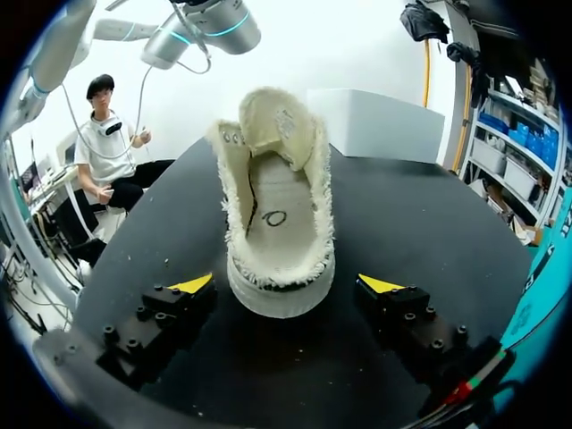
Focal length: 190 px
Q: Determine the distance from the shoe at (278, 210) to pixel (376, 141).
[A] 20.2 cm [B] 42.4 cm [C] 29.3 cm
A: C
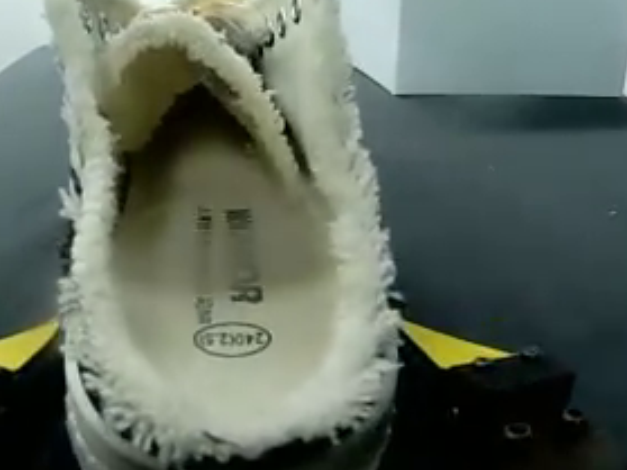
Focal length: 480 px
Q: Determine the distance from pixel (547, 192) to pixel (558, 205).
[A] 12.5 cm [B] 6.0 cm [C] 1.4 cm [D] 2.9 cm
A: C
